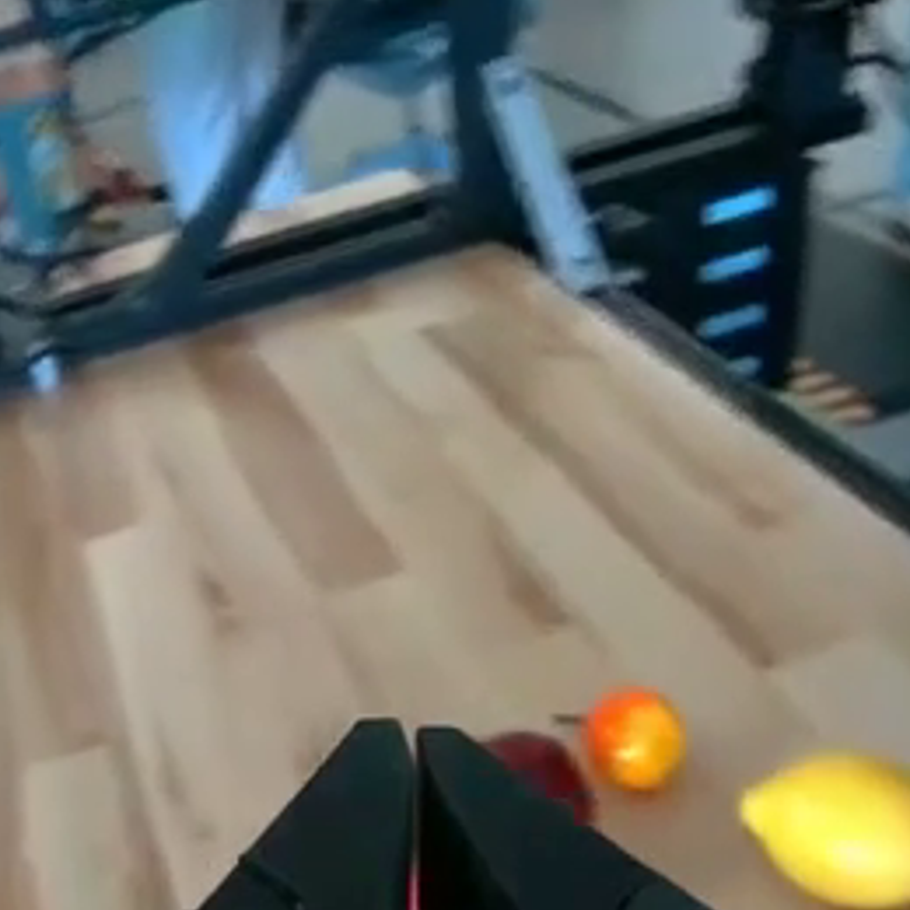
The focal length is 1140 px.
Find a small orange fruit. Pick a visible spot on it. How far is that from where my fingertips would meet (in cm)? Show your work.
Where the fingertips would meet: at (405, 794), depth ≈ 11.0 cm
Small orange fruit: at (631, 729), depth ≈ 36.2 cm
Ahead = object depth - fingertip depth = 36.2 - 11.0 = 25.2 cm
Right of the fingertips ≈ 9.6 cm
Down from the fingertips ≈ 2.4 cm
Distance = √(ahead² + right² + down²) = √(25.2² + 9.6² + 2.4²) = 27.1 cm
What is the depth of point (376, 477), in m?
0.555
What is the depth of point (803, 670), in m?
0.403
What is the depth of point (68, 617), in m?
0.509
